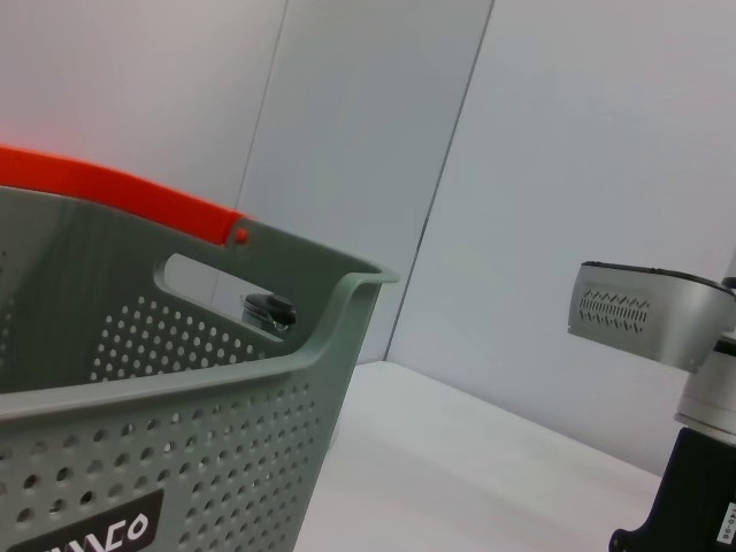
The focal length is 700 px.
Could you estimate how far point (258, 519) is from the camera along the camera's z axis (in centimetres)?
31.2

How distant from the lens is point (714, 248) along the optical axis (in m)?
0.795

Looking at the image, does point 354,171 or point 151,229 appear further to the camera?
point 354,171

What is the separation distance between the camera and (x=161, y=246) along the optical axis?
0.453m

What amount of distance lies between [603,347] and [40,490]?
759 mm

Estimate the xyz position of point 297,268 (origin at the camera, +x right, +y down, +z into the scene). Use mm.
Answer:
(-36, -7, 401)

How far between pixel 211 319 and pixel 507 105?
1.964ft

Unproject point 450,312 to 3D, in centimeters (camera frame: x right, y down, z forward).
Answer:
(12.0, 4.2, 94.2)

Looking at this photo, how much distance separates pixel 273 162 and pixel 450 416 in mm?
364

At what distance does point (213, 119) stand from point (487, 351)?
1.657ft

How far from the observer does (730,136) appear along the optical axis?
0.787 m

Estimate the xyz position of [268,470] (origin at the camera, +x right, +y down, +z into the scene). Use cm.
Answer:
(-4.0, 8.2, 30.3)

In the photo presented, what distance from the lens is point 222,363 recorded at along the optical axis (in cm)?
43.0

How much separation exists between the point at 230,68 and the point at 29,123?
17.9cm

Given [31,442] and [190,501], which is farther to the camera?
[190,501]

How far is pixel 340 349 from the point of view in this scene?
325 mm

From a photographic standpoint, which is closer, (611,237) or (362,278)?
(362,278)

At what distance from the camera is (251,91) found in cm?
59.3

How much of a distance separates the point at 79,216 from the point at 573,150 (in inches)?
24.12

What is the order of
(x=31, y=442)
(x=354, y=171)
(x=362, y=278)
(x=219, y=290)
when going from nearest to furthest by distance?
(x=31, y=442)
(x=362, y=278)
(x=219, y=290)
(x=354, y=171)

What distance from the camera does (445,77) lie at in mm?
874

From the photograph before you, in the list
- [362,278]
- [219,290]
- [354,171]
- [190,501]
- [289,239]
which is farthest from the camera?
[354,171]

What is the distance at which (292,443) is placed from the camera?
31.4 centimetres
